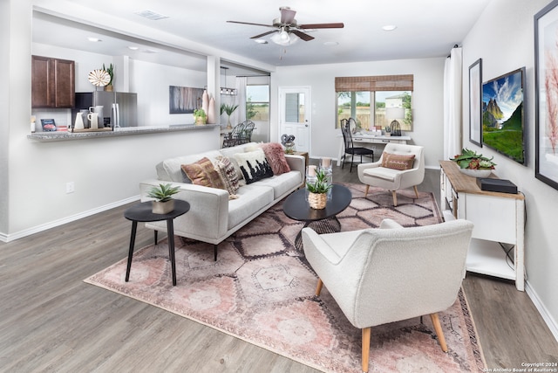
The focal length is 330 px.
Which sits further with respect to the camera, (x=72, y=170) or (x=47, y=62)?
(x=47, y=62)

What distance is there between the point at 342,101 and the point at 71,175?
6.25 meters

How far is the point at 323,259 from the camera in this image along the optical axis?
1.83m

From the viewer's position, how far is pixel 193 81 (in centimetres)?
941

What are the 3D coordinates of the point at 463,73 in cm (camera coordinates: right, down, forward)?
(292, -178, 528)

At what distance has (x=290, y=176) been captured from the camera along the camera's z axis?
176 inches

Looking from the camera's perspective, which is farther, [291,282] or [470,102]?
[470,102]

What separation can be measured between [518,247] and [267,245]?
1951 mm

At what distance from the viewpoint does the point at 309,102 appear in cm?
854

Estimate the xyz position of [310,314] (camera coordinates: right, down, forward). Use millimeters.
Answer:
(195, 781, 2047)

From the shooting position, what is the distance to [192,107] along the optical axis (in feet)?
30.7

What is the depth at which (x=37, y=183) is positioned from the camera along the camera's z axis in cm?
341

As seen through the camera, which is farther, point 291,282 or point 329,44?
point 329,44

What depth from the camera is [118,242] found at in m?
3.18

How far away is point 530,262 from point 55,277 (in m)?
3.41

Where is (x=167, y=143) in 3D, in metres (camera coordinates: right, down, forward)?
(-1.72, -0.66, 5.15)

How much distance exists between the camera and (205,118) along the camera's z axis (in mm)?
5715

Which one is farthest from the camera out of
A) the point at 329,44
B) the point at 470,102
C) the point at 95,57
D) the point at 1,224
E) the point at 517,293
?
the point at 95,57

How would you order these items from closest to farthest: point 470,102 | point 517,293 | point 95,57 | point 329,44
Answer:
point 517,293 < point 470,102 < point 329,44 < point 95,57

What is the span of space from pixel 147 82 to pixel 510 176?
761 centimetres

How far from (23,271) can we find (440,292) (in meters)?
2.93

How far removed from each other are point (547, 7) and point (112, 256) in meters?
3.53

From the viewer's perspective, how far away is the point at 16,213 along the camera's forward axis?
10.6 feet
